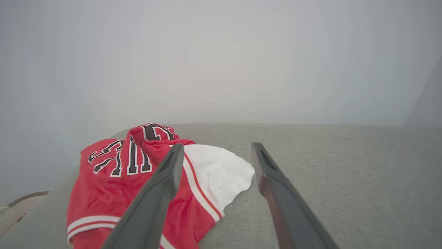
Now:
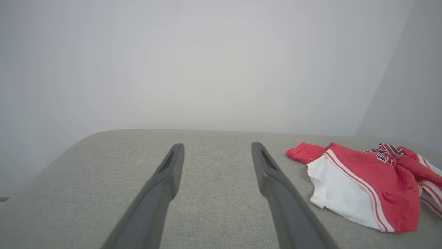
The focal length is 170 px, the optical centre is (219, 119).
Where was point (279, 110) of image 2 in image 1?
[312, 99]
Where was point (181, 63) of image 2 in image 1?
[203, 53]
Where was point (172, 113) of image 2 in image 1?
[196, 107]
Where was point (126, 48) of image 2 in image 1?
[148, 42]
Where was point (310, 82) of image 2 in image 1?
[350, 65]
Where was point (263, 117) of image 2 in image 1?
[294, 107]
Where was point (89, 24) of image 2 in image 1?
[111, 22]
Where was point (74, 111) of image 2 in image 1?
[105, 108]
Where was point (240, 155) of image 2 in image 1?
[271, 150]
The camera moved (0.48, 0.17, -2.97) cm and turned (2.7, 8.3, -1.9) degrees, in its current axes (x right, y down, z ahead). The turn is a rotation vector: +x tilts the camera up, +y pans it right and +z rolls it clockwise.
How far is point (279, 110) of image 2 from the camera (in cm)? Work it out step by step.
In image 1: (312, 99)
Lens distortion: small
Corrected for the turn = (312, 99) rotated by (-2.7, -8.3, 1.9) degrees = (282, 111)
Shift in x = 282 - 279 = 3 px, too small to triangulate
Depth ≈ 64.7 cm
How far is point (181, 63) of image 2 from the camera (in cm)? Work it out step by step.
In image 1: (203, 53)
Lens distortion: small
Corrected for the turn = (203, 53) rotated by (-2.7, -8.3, 1.9) degrees = (180, 60)
Shift in y = 60 - 63 = -3 px, too small to triangulate
Depth ≈ 54.8 cm
